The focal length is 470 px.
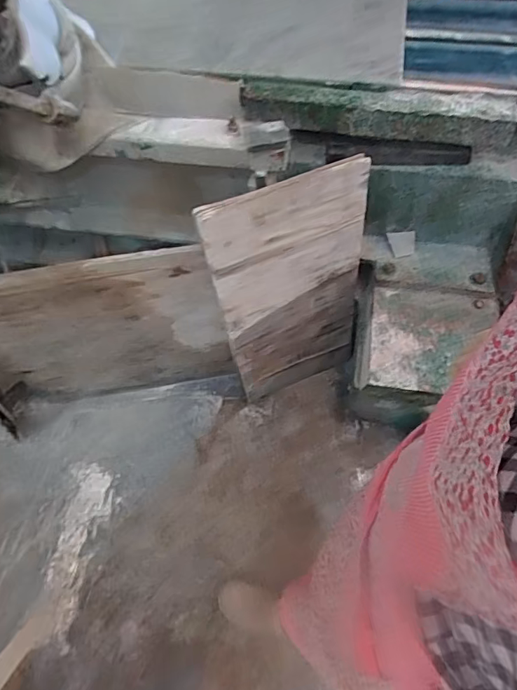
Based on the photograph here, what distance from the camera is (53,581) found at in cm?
116.8

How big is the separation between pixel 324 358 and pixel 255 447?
301 millimetres

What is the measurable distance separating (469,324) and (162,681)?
1.01 metres

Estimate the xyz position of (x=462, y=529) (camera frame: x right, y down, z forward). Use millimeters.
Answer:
(96, 86, 222)

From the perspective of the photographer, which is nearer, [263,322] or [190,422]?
[263,322]

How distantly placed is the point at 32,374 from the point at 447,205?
3.377 ft

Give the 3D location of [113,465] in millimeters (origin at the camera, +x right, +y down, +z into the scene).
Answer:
(-376, 310, 1285)

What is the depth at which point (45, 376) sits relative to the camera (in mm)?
1202

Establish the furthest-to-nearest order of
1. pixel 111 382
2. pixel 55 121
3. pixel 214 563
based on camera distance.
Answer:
pixel 111 382 > pixel 214 563 > pixel 55 121

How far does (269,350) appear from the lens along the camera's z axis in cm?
115.1

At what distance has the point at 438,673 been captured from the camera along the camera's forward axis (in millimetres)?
299

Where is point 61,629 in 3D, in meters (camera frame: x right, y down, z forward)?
(-0.437, 0.633, 1.138)

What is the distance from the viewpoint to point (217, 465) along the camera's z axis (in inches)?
49.96

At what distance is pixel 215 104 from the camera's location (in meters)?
0.81

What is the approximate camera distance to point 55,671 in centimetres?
110.4

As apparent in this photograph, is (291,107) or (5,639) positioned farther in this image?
(5,639)

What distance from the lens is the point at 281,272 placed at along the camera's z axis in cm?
92.8

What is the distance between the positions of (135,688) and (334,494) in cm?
58.9

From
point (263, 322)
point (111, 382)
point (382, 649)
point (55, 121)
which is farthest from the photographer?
point (111, 382)

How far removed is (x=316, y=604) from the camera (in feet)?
1.83

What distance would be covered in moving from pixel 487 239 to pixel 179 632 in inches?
43.73

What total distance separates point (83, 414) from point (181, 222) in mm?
623
